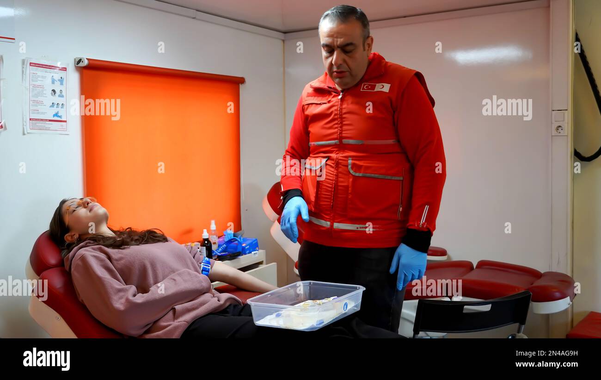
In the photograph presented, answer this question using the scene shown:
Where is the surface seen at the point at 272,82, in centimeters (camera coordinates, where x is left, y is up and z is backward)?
(21, 82, -392)

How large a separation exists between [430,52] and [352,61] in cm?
195

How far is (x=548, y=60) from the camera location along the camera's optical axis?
305cm

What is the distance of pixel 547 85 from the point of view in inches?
121

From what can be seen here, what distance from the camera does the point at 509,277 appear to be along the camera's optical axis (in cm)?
284

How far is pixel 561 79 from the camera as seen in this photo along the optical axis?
2.97 meters

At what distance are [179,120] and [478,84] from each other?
1920 millimetres

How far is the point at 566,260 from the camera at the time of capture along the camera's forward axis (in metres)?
3.02

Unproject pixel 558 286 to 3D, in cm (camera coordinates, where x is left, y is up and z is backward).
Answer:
(-132, -49, -261)

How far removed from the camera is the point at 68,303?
6.61ft

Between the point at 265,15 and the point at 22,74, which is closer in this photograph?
the point at 22,74

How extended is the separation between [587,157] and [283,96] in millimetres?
2156

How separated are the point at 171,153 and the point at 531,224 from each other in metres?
2.28

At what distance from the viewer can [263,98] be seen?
3.84 m

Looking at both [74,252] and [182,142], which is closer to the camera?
[74,252]

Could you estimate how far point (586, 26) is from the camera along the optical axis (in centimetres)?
306

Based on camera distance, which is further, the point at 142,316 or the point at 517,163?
the point at 517,163

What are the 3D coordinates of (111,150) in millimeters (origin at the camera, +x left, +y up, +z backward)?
(1065, 224, -2875)

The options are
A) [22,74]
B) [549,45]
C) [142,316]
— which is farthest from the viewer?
[549,45]

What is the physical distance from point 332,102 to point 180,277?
1.04 meters

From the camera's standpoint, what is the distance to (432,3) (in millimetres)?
3320

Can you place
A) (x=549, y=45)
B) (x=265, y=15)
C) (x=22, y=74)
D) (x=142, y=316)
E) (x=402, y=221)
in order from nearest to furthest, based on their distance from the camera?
(x=402, y=221)
(x=142, y=316)
(x=22, y=74)
(x=549, y=45)
(x=265, y=15)

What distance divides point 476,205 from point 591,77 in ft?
3.30
